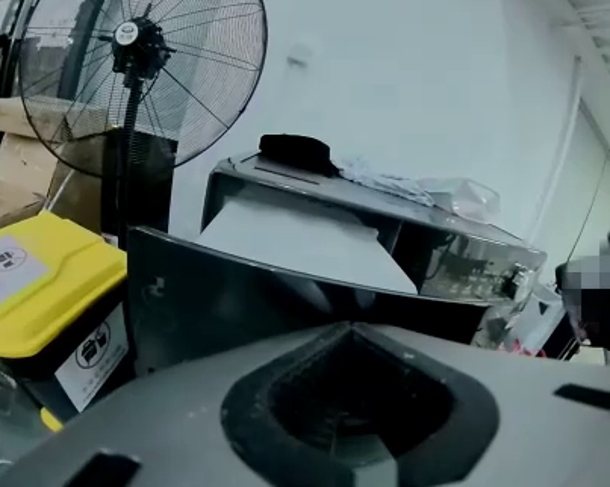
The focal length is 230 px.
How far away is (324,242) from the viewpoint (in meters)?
0.209

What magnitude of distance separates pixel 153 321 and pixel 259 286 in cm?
7.5

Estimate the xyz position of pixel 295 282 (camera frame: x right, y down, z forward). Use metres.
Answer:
(-0.005, 0.019, 0.114)

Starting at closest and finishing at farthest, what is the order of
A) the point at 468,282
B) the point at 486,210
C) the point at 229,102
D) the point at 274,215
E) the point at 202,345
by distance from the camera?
the point at 202,345 → the point at 274,215 → the point at 468,282 → the point at 486,210 → the point at 229,102

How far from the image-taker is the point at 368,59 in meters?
0.751

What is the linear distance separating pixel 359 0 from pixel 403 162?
0.777 metres

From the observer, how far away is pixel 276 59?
742 mm

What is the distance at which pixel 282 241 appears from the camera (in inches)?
7.52

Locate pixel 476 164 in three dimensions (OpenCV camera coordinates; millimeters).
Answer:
(935, -422, 982)

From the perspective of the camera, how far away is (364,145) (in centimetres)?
91.6

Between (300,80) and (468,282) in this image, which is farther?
(300,80)

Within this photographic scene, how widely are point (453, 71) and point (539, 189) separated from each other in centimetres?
116.4

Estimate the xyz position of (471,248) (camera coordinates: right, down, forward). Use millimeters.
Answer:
(218, 13, 254)

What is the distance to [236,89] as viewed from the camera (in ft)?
2.036

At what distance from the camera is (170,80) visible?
0.636m

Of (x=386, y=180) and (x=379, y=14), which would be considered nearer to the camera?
(x=386, y=180)

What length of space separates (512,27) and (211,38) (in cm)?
162.0

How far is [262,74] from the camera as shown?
0.766m

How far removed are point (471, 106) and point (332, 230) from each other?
1.227 m

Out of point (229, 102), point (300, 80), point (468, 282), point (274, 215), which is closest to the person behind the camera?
point (274, 215)

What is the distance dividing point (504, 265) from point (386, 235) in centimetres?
22.8

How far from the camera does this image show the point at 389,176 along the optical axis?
492mm

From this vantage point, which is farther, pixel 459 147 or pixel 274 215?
pixel 459 147
